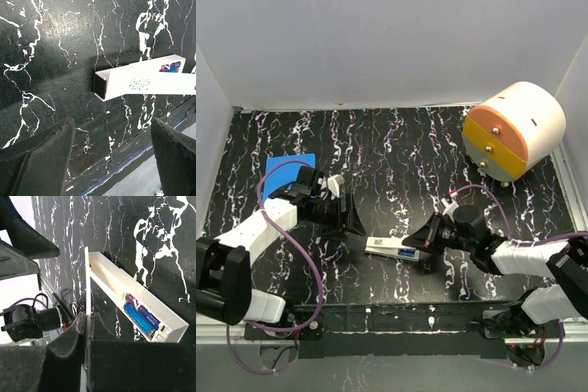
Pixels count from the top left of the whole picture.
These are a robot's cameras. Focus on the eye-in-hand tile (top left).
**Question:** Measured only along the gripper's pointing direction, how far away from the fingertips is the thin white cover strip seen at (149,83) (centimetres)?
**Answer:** 5.8 centimetres.

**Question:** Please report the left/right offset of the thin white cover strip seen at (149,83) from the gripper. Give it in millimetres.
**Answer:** Right by 41 millimetres.

